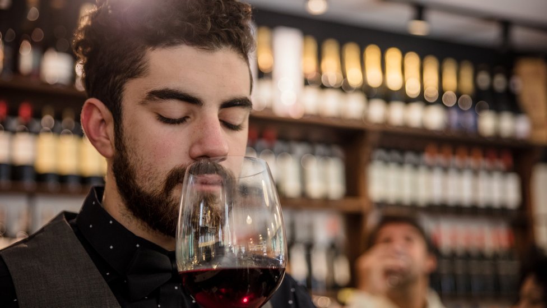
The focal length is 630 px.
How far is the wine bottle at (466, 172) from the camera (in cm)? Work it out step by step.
Opposite edges: (462, 145), (468, 206)
Actual size ≈ 36.1 cm
Size in the image = √((468 - 462)² + (206 - 145)²) = 61 px
Distance = focal length × actual size / size in the image = 630 × 36.1 / 61 = 372.8 cm
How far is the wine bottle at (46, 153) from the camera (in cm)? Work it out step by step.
Opposite edges: (45, 106), (49, 190)
Actual size ≈ 35.8 cm
Size in the image = √((49 - 45)² + (190 - 106)²) = 84 px
Distance = focal length × actual size / size in the image = 630 × 35.8 / 84 = 268.5 cm
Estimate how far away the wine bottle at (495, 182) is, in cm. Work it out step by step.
Opposite edges: (495, 150), (496, 208)
Actual size ≈ 35.1 cm
Size in the image = √((496 - 495)² + (208 - 150)²) = 58 px
Distance = focal length × actual size / size in the image = 630 × 35.1 / 58 = 381.3 cm
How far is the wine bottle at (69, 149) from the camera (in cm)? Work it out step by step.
Opposite edges: (67, 108), (69, 190)
Actual size ≈ 35.6 cm
Size in the image = √((69 - 67)² + (190 - 108)²) = 82 px
Distance = focal length × actual size / size in the image = 630 × 35.6 / 82 = 273.5 cm
